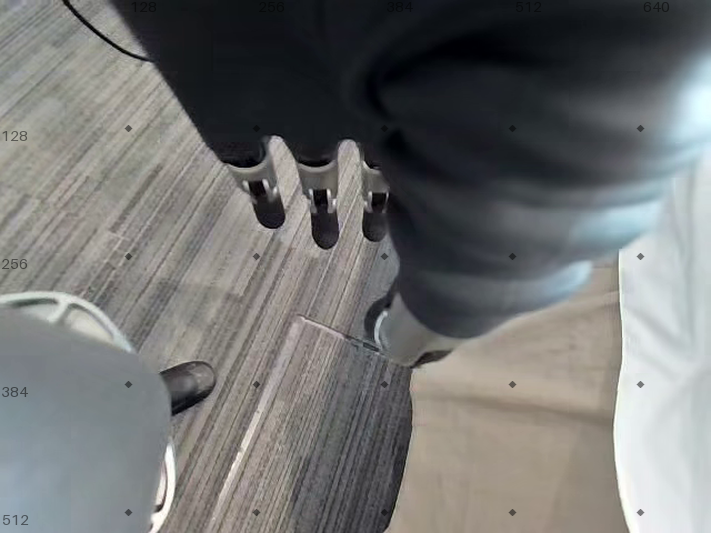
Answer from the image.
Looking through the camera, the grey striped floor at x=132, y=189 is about 22.4 in away.
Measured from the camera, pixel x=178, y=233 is 22.7 in away.
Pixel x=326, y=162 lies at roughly 4.9 in from the camera.
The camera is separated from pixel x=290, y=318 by 23.8 in.
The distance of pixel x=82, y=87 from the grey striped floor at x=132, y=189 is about 8.4 in.
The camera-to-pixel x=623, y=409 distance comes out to 8.6 in.
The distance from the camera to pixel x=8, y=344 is 4.6 in.
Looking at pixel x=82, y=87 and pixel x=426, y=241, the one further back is pixel x=82, y=87.
